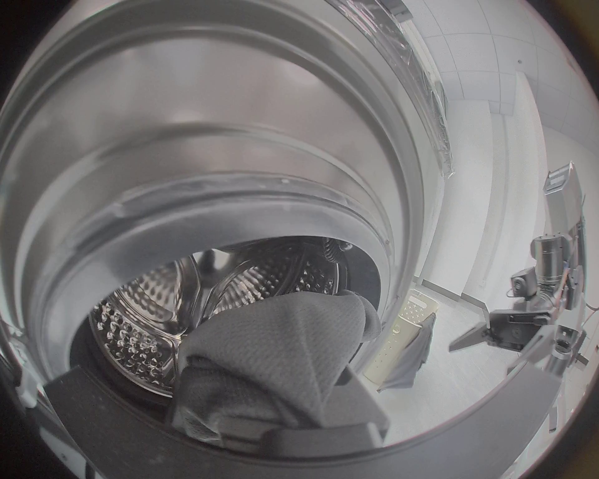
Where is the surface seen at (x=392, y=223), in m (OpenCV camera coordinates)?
(0.088, -0.015, 0.140)

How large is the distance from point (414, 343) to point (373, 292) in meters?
0.479

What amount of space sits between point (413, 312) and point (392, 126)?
95.9 centimetres

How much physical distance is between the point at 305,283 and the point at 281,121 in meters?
0.430

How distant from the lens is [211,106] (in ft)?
0.135

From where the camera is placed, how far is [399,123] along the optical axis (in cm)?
8.9

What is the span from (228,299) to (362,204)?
406 millimetres

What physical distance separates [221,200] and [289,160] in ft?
0.110

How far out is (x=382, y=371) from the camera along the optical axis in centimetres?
47.4

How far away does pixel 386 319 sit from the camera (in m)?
0.237

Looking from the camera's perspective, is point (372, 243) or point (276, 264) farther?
point (276, 264)

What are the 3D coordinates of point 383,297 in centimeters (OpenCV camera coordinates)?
(9.6, 6.6, 16.6)

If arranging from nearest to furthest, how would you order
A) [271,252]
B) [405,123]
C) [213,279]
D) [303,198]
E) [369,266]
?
[303,198] < [405,123] < [369,266] < [213,279] < [271,252]

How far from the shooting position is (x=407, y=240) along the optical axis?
0.178m

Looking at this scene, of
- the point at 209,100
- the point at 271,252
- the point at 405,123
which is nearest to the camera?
the point at 209,100

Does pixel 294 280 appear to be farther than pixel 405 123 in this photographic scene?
Yes

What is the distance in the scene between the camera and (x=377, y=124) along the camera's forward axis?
0.084m

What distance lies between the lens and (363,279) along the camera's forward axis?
6.71 inches

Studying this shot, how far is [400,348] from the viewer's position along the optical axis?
454 millimetres

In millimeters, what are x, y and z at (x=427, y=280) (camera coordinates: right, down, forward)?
(1709, 545, 1775)

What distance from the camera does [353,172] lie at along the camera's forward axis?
90mm

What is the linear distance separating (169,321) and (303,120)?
47.6 centimetres

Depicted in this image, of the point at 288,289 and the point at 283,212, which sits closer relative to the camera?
the point at 283,212
